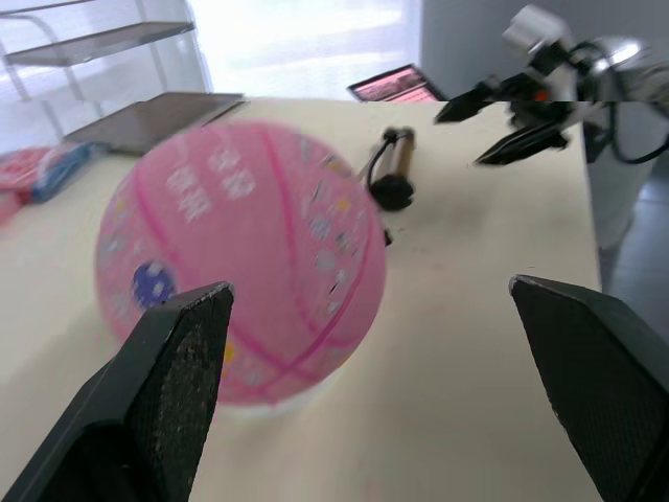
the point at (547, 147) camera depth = 39 cm
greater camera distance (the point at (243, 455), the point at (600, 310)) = the point at (243, 455)
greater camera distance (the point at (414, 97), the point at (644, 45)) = the point at (414, 97)
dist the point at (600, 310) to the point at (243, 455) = 23 cm
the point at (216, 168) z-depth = 21 cm
